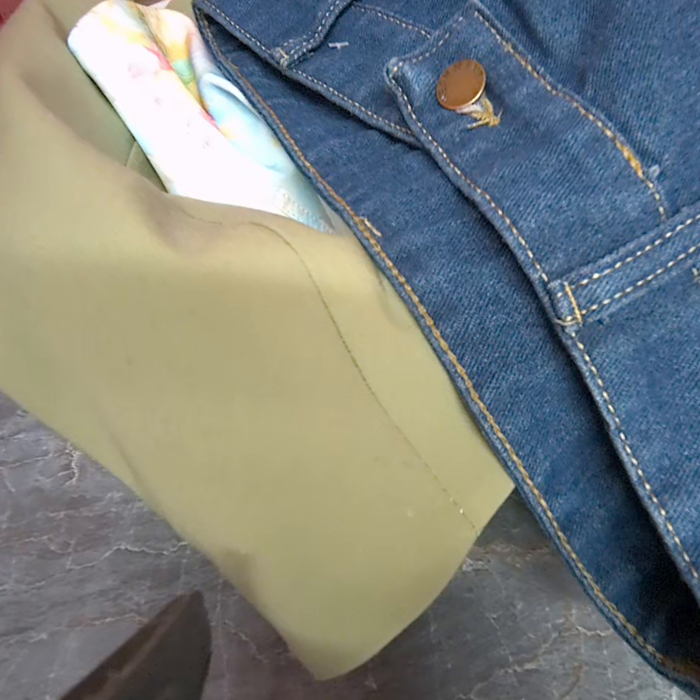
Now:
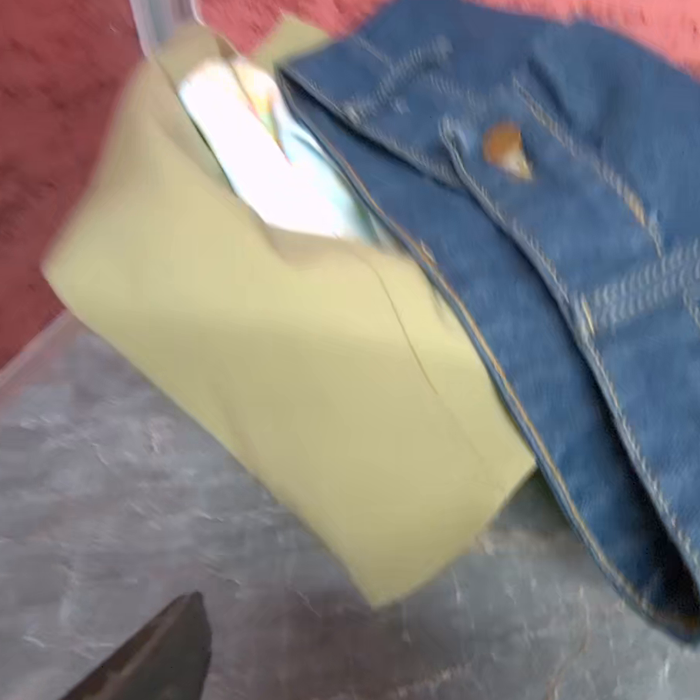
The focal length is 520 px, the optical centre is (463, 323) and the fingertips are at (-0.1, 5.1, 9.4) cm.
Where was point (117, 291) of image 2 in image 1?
out of view
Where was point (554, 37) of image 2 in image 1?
out of view
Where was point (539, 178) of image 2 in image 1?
[508, 125]
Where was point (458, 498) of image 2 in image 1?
[416, 541]
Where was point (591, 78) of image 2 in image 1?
out of view
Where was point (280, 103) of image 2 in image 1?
[200, 48]
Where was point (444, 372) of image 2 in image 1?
[392, 381]
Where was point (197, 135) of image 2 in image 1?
[91, 90]
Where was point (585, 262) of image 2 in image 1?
[568, 232]
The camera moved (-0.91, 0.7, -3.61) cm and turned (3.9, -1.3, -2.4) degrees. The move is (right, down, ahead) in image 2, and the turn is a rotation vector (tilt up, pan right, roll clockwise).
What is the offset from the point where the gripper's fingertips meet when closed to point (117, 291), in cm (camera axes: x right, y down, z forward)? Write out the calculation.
Match in image 1: out of view, so can't triangulate
Depth ≈ 16.5 cm
Right of the camera = (x − centre x) × depth ÷ focal length = (117 − 463) × 16.5 ÷ 520 = -11.0 cm
Down from the camera = (y − centre y) × depth ÷ focal length = (291 − 323) × 16.5 ÷ 520 = -1.0 cm
Offset = (right, down, depth) − fingertips = (-11.0, -1.0, 16.5) − (-0.1, 5.1, 9.4) = (-10.9, -6.1, 7.1) cm
Is that point where the fingertips would close? no
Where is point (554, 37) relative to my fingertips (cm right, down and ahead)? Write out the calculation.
Match in image 1: out of view, so can't triangulate
Depth ≈ 20.4 cm
Right of the camera ≈ 3.6 cm
Down from the camera ≈ -10.5 cm
Offset = (right, down, depth) − fingertips = (3.6, -10.5, 20.4) − (-0.1, 5.1, 9.4) = (3.7, -15.6, 11.0) cm
Is that point where the fingertips would close? no
